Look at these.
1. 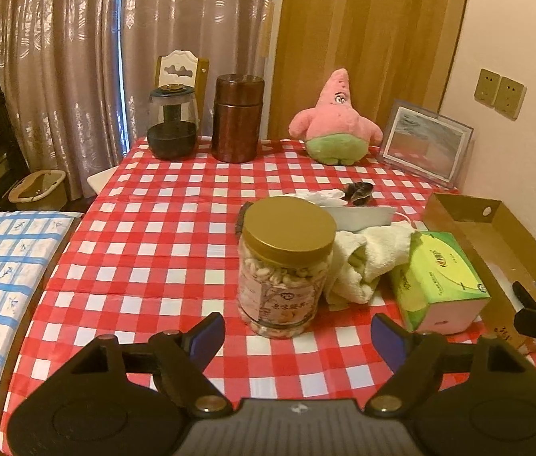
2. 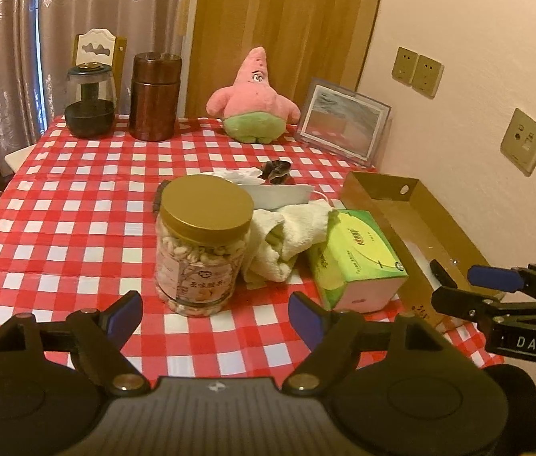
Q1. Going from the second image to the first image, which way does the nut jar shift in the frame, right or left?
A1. right

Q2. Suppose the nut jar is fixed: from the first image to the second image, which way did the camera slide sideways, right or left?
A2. right

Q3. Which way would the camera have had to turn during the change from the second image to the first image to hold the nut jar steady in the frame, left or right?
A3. right

